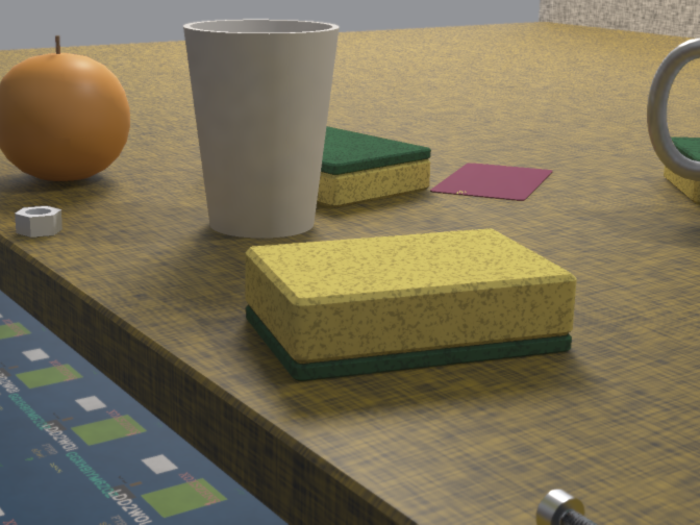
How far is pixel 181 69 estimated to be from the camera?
1.155m

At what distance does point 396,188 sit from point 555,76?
21.83 inches

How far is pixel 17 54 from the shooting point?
1.255m

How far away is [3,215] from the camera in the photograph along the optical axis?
58.3 cm

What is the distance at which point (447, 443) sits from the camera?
1.113ft

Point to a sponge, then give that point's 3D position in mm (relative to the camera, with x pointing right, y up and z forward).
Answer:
[405,302], at (19, -13, 385)

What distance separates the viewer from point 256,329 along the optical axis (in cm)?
42.2

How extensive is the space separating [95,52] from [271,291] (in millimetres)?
955

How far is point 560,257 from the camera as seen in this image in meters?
0.529

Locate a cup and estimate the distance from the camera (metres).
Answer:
(261, 120), 0.528 metres

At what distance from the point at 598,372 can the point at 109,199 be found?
0.319 m

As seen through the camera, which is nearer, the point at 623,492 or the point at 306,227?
the point at 623,492

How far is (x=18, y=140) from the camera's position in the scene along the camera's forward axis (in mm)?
624

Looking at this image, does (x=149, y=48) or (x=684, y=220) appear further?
(x=149, y=48)

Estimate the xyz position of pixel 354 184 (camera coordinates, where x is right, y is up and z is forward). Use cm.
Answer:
(0.2, 4.1, 61.4)

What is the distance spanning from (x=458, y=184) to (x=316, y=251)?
25.4cm

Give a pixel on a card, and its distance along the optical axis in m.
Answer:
(493,181), 0.675 m

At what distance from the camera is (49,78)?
62.1cm

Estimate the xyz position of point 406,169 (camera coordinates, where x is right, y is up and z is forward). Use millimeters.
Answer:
(31, 52, 638)
